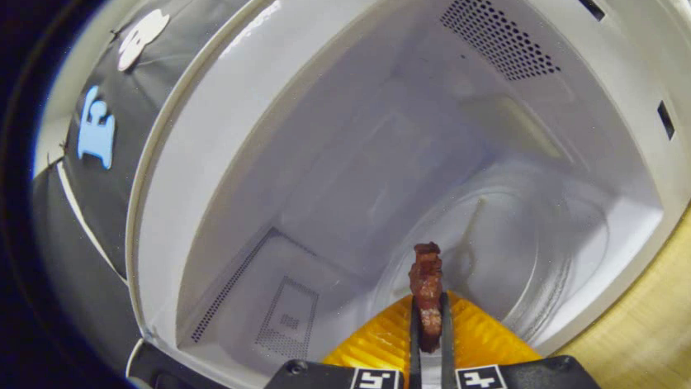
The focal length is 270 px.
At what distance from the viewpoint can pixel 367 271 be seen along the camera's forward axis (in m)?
0.37

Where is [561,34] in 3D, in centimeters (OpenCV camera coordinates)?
(6.8, -6.5, 5.1)

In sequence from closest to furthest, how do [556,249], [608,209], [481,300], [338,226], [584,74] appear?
[584,74], [608,209], [556,249], [481,300], [338,226]

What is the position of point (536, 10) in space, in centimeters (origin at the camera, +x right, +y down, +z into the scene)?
(5.7, -7.3, 5.0)

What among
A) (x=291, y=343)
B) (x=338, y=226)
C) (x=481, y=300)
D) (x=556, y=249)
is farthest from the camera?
(x=338, y=226)

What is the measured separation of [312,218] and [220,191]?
0.28m

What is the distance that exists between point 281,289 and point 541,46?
33.9cm

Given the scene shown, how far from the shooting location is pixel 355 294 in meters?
0.34

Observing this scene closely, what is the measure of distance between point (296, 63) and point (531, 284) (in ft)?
0.67

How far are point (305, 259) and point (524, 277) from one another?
0.28 meters

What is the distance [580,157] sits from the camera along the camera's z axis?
4.43 inches

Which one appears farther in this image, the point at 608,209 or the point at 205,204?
the point at 608,209

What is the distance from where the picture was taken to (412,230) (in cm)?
35.3

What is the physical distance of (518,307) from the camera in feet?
0.47

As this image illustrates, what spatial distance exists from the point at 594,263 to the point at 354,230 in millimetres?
291

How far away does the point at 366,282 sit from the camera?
35.9 cm

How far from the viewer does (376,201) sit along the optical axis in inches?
13.96

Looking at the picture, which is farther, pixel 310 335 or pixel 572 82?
pixel 310 335

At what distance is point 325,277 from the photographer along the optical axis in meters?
0.35

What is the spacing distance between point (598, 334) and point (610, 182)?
12.5 centimetres

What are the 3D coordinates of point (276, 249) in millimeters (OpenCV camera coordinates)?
(-96, 81, 345)

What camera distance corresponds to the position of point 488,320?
0.10 m

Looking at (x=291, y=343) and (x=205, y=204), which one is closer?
(x=205, y=204)
